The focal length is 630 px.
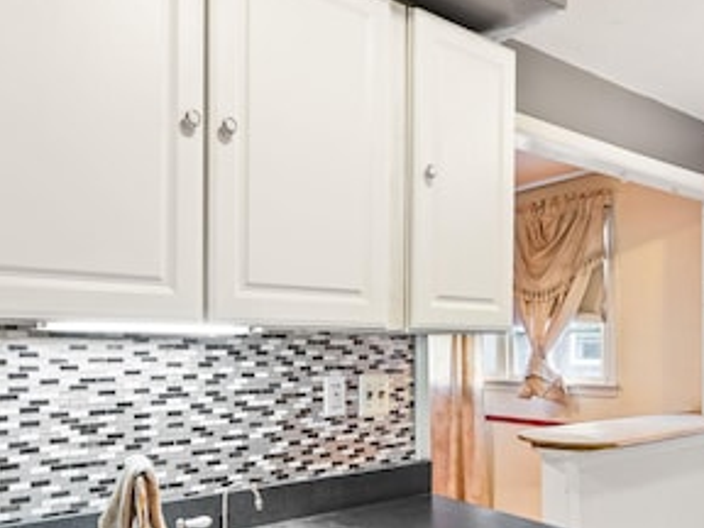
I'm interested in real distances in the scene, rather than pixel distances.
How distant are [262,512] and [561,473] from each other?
4.35 feet

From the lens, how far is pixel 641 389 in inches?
144

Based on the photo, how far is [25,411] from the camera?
1160 millimetres

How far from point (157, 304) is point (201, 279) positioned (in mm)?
94

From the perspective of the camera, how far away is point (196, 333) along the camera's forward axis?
138cm

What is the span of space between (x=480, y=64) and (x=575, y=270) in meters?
2.74

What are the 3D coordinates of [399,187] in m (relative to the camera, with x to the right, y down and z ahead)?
(0.10, -0.16, 1.45)

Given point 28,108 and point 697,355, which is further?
point 697,355

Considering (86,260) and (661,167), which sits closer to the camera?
(86,260)

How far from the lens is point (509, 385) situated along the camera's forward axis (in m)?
4.56

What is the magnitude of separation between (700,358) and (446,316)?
8.19ft

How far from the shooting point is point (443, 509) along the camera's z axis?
1.59m

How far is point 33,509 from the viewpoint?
1.14m

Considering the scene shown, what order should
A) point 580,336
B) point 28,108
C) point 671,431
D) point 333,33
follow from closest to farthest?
point 28,108 < point 333,33 < point 671,431 < point 580,336

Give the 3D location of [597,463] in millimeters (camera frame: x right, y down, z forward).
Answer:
(917, 765, 2348)

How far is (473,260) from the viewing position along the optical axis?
1562 millimetres

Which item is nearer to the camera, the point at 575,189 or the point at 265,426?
the point at 265,426

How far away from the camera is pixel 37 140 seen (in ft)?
3.19

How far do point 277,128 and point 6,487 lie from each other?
0.87 metres

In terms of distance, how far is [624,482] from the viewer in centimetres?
246

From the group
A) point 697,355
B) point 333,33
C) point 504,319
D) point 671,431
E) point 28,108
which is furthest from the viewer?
point 697,355

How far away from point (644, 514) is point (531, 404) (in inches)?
69.7

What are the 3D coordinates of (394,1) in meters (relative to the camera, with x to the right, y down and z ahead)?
(0.09, -0.58, 1.54)
